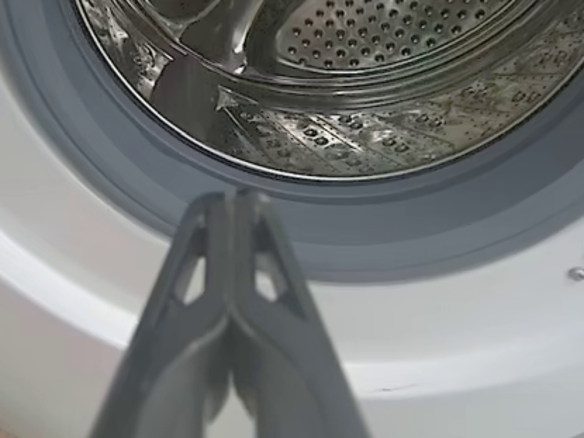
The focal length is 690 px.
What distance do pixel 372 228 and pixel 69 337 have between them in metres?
0.198

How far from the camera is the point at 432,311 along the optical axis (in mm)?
429

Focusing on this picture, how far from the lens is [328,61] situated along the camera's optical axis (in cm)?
75.7

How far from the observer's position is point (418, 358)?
448mm

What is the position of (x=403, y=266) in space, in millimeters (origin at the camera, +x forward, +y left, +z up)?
(403, -62, -27)

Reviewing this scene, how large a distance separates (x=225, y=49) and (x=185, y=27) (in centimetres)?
5.1

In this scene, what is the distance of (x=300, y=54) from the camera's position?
2.464 feet

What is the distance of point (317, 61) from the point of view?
75.7cm

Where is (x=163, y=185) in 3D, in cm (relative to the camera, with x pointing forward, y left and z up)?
(38.5, 7.3, 1.9)

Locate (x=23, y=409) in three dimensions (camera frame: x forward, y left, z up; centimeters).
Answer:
(48.5, 19.0, -13.4)

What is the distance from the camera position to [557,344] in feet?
1.391

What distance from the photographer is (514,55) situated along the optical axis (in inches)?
28.19

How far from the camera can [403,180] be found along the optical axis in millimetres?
441

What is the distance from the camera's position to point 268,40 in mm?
739
